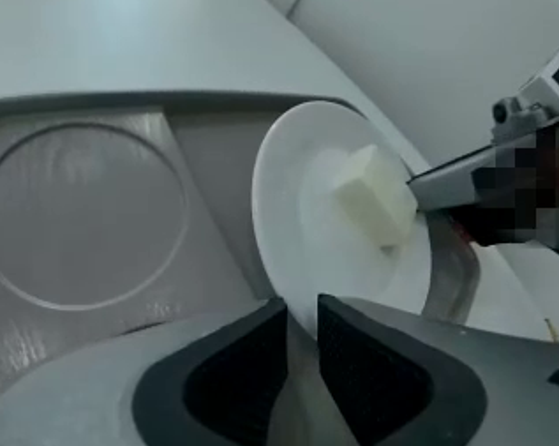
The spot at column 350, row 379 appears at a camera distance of 9 cm.
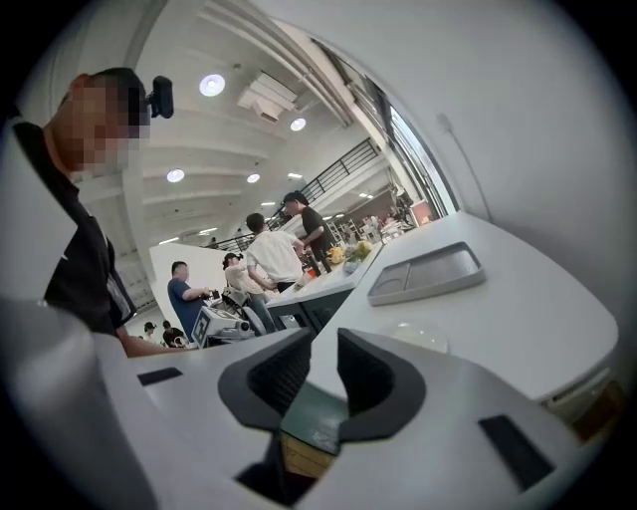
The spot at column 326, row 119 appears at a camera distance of 413 cm.
